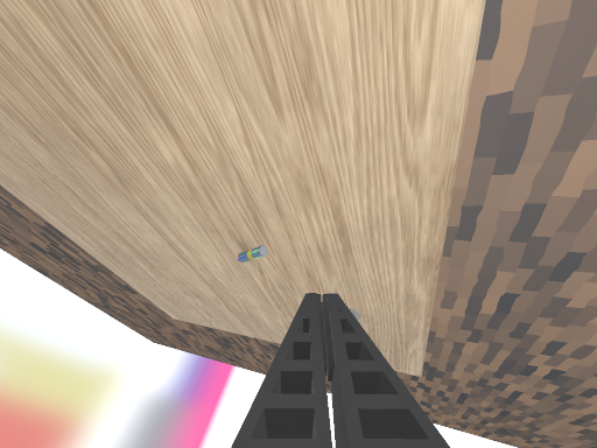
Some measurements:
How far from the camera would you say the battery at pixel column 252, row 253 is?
About 14.7in.
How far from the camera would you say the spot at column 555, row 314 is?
About 50.9in.
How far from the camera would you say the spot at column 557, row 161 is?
About 31.1in.
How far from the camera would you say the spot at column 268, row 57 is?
About 7.5in.
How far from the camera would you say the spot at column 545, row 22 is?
About 23.2in.
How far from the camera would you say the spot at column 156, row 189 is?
About 13.7in.
